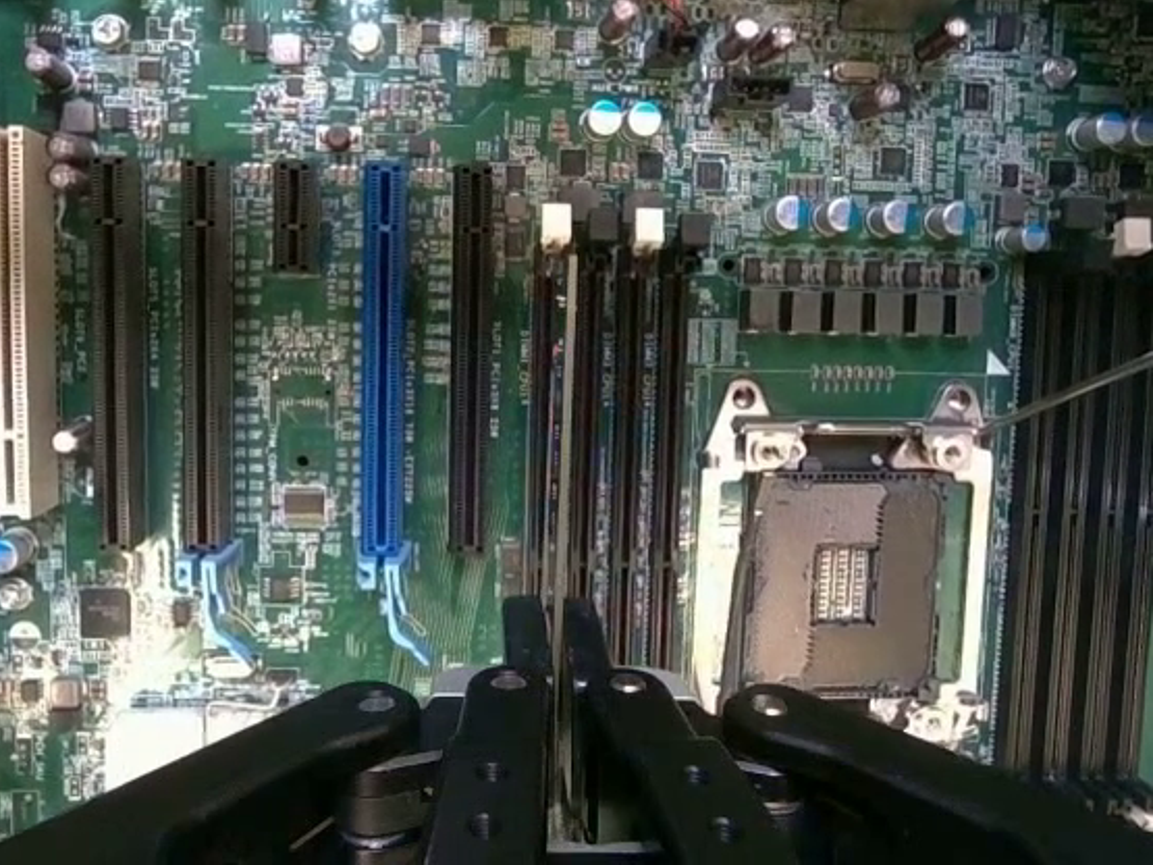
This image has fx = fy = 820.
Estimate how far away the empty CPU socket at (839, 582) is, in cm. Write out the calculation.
True span ≈ 4.9 cm
Endpoints: (747, 575), (934, 590)
Span in the image = √((934 - 747)² + (590 - 575)²) = 188 px
Distance from the camera = focal length × true span / span in the image = 820 × 4.9 / 188 = 21.4 cm
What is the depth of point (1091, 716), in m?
0.211
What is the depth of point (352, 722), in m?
0.096
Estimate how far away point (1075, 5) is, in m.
0.200
